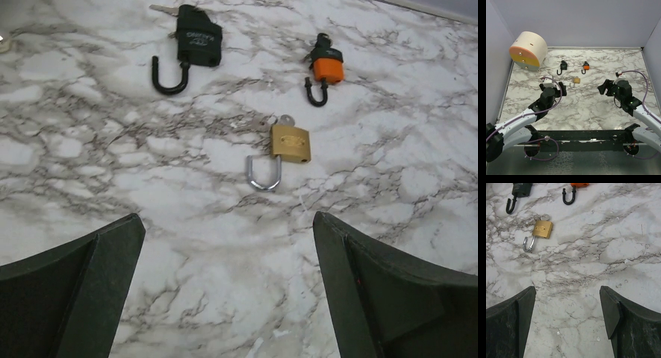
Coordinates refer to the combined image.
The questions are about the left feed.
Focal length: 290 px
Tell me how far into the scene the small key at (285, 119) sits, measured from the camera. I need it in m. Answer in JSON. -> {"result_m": 0.367}
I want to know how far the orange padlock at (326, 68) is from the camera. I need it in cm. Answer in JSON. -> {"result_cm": 39.7}
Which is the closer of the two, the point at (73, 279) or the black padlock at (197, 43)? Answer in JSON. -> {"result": "point at (73, 279)"}
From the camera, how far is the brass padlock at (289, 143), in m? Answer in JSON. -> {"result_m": 0.337}
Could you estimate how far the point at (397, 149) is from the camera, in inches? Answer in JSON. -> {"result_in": 16.1}
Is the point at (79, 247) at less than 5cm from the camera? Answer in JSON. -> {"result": false}
